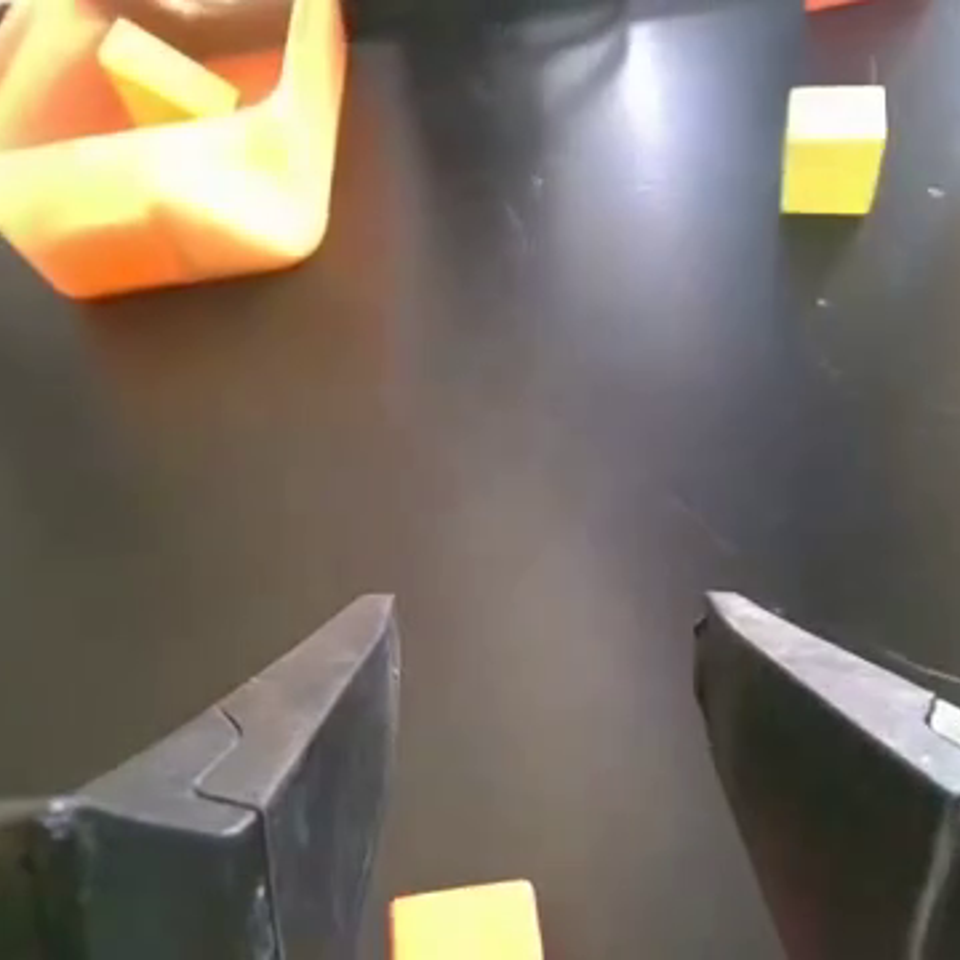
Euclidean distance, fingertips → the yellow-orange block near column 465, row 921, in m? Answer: 0.098 m
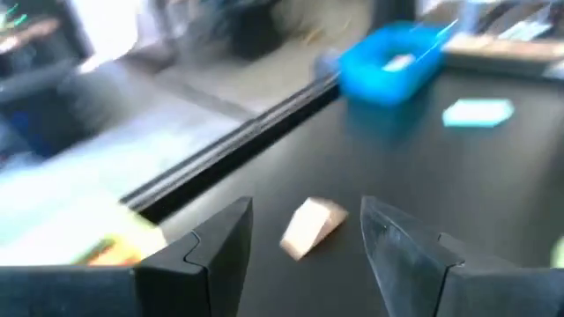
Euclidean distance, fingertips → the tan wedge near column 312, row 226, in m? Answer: 0.170 m
